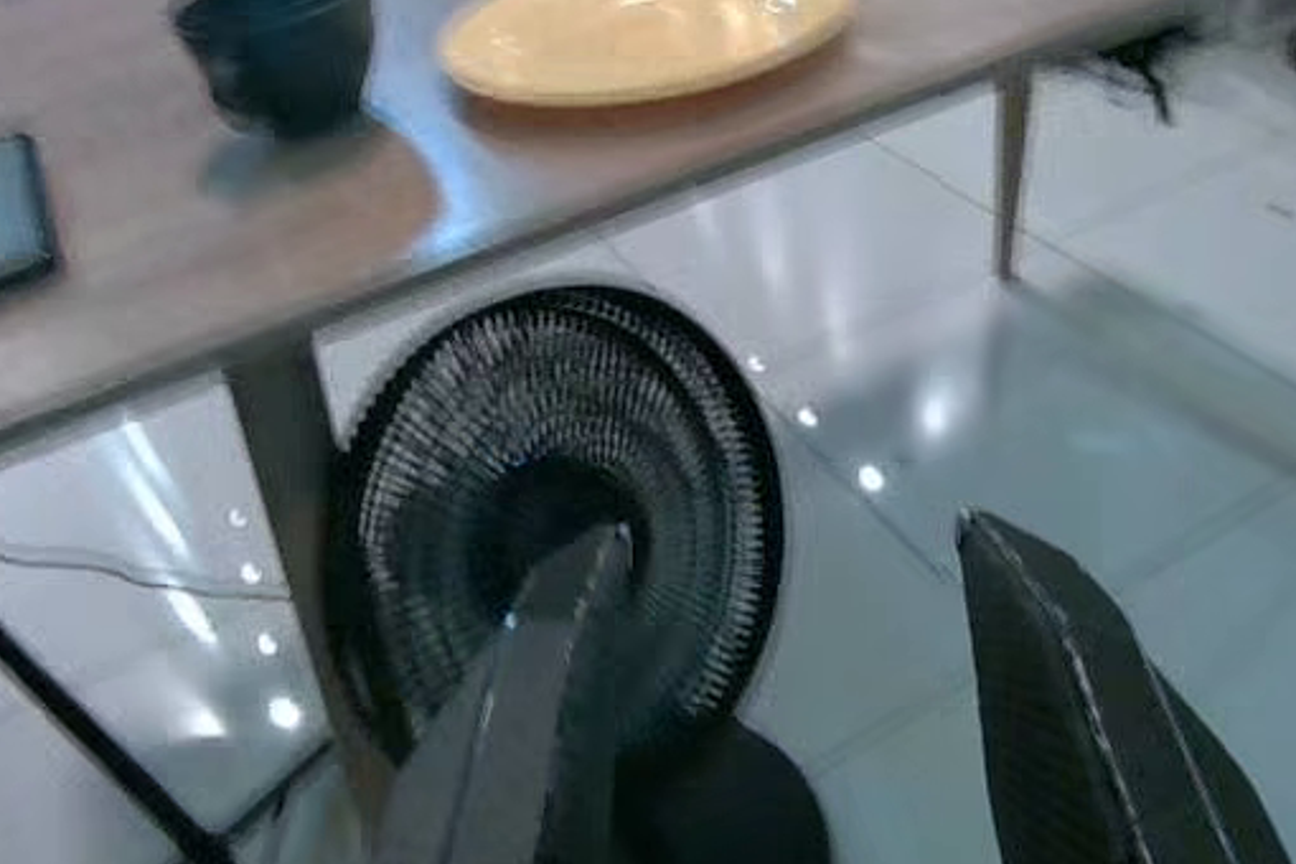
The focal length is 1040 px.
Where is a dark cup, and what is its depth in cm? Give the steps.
Position in the image: (308, 72)
Endpoints: (204, 71), (371, 37)
Size in pixels = sqrt((371 - 204)^2 + (71 - 37)^2) = 170 px
Physical size: about 8.9 cm
Depth = focal length * physical size / size in pixels = 1040 * 8.9 / 170 = 54.4 cm
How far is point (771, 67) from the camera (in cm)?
53.7
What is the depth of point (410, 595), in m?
0.616
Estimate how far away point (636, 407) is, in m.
0.684
